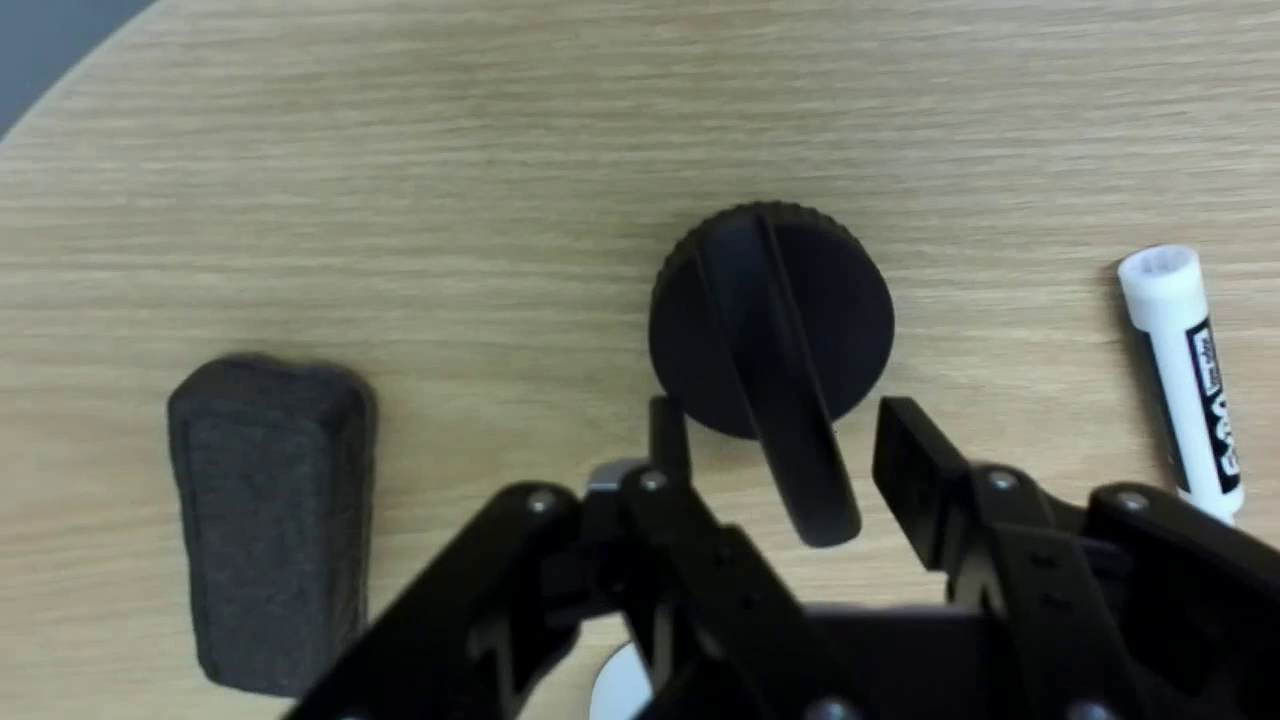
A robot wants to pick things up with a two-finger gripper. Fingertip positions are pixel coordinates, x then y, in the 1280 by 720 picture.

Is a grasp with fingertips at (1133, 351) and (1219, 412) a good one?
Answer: No

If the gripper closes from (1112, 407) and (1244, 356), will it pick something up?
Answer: Yes

